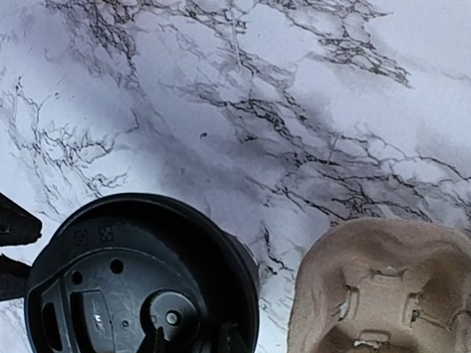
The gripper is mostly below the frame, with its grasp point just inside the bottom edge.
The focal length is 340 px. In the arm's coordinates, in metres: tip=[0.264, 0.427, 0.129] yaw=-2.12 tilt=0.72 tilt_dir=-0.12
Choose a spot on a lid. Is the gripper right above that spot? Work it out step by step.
Lid: at (125, 281)
Where the gripper would land: (192, 344)
Offset right in the image ~ -0.020 m
Offset up in the image ~ 0.019 m
Image right, in the arm's axes = (cos(yaw), sin(yaw)) = (cos(-2.12), sin(-2.12)) = (-0.522, -0.853)
Image up, in the arm's axes = (-sin(yaw), cos(yaw)) = (0.853, -0.522)
Move = offset right * image right + offset up * image up = -0.020 * (-0.522, -0.853) + 0.019 * (0.853, -0.522) = (0.027, 0.007) m
Target = tip + move = (0.264, 0.427) + (0.027, 0.007) = (0.291, 0.434) m
Length of the move = sqrt(0.027**2 + 0.007**2) = 0.028 m
Lined up (within 0.02 m)? 0.028 >= 0.02, so no
